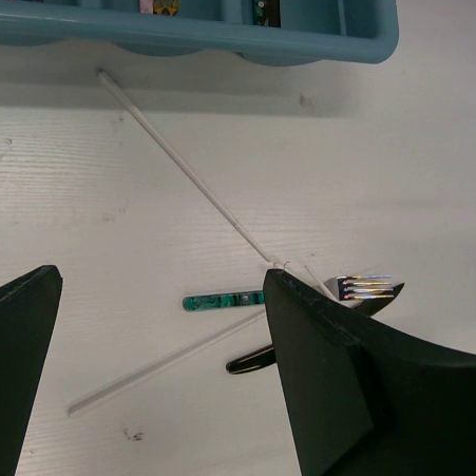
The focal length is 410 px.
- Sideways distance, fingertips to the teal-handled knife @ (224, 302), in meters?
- 0.047 meters right.
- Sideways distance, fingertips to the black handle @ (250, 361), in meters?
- 0.072 meters right.
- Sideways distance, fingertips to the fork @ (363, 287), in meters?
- 0.196 meters right.
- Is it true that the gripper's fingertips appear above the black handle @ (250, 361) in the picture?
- Yes.
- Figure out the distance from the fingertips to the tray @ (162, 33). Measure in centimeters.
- Approx. 20.8 centimeters.
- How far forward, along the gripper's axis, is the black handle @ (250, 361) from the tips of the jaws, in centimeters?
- Approx. 6.4 centimeters.
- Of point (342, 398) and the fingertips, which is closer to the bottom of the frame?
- Point (342, 398).
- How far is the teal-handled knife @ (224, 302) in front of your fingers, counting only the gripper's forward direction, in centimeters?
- Approx. 10.4 centimeters.
